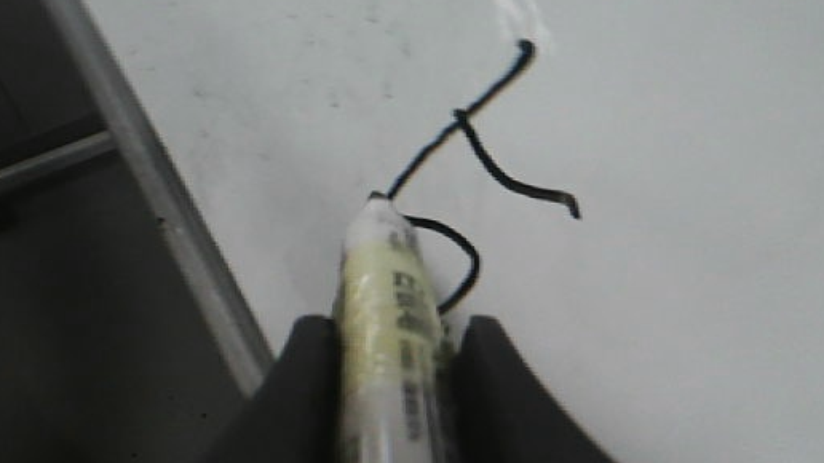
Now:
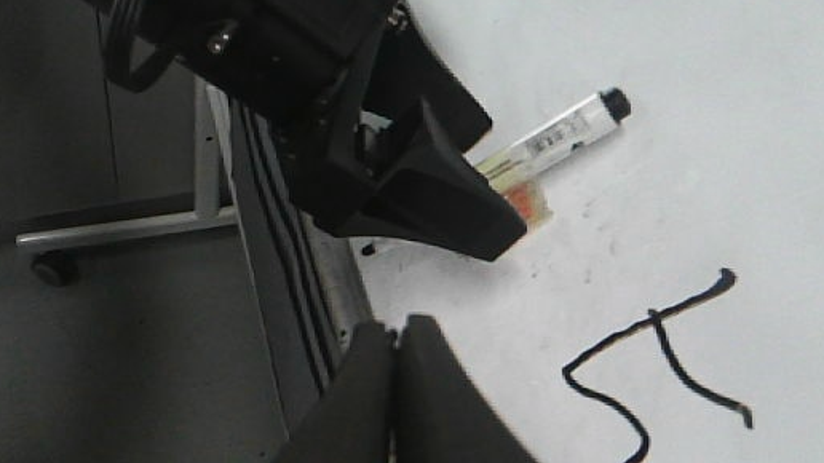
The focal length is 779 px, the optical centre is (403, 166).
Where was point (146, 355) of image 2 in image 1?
[105, 278]
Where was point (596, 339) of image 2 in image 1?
[408, 159]
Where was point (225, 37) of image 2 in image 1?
moved
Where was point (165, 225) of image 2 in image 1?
[84, 147]
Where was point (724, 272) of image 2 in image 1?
[522, 45]
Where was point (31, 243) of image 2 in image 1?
out of view
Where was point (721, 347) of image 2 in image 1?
[533, 133]
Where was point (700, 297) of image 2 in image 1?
[503, 83]
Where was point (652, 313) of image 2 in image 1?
[458, 114]
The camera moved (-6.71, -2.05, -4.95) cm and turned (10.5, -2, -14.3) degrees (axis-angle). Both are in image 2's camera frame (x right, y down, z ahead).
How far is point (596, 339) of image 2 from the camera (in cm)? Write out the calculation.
Match in image 1: (408, 159)
Lens distortion: small
With the camera's turn undone = (408, 159) rotated by (-10.5, 2, 14.3) degrees = (419, 307)
Parallax in x = 419 - 596 = -177 px
Pixels from centre = 419 - 403 = 16 px
Depth = (focal length * move right - pixels from centre * move ahead) / parallax = (779 * (-6.71) - 16 * (-4.95)) / (-177) = (-5227.09 - (-79.2)) / (-177) = -5147.89 / (-177) = 29.1 cm
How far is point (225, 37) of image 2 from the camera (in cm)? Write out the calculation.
Match in image 1: it moved, so can't triangulate
Estimated depth: about 25.9 cm
